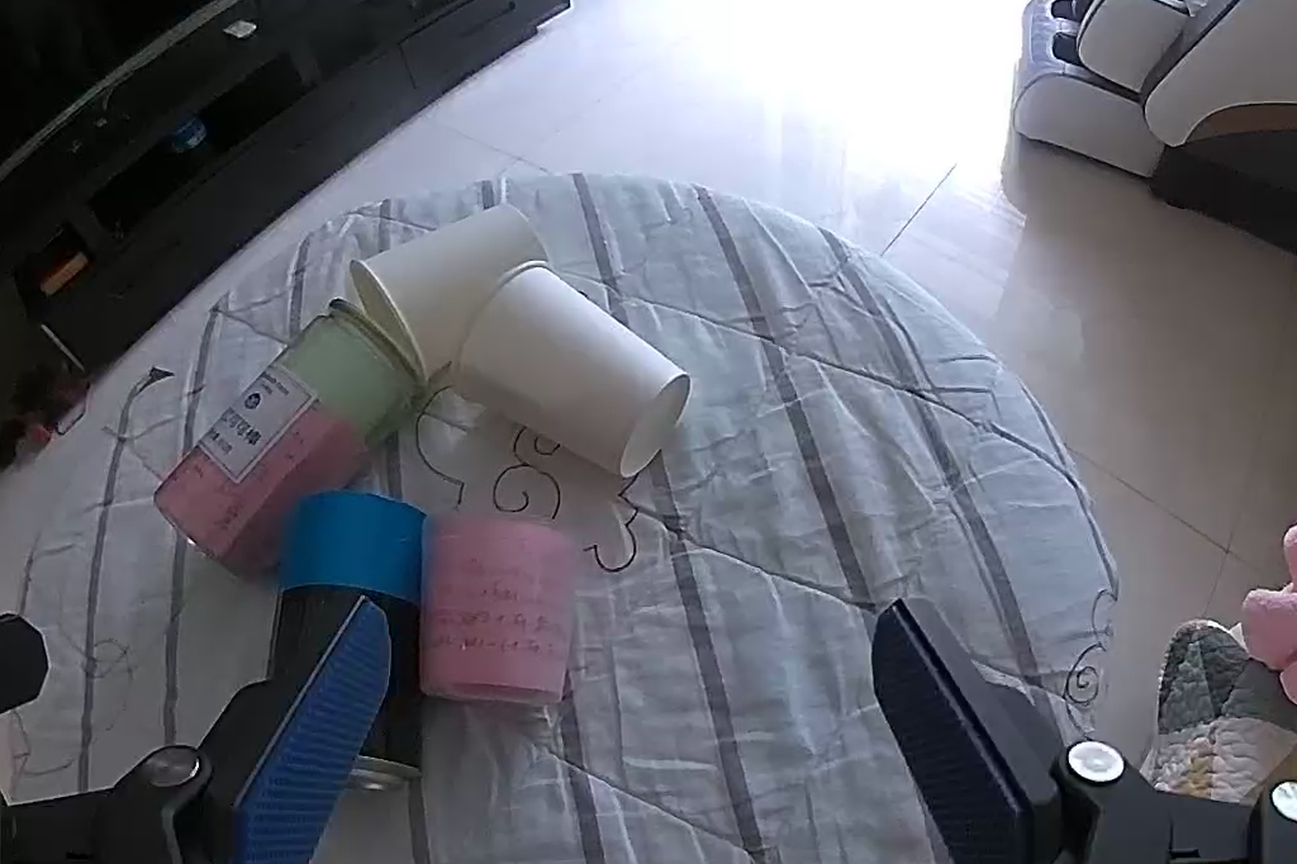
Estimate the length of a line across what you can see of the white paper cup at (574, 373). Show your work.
True span ≈ 5.8 cm
Edge pixels: (533, 428), (616, 320)
Span in the image = √((616 − 533)² + (428 − 320)²) = 136 px
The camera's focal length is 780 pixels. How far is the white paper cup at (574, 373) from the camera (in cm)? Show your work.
Depth = focal length × true span / span in the image = 780 × 5.8 / 136 = 33.3 cm
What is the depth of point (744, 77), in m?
1.753
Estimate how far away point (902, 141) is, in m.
1.564
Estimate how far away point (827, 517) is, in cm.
33.1
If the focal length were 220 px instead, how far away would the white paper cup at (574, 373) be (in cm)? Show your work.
Depth = focal length × true span / span in the image = 220 × 5.8 / 136 = 9.4 cm
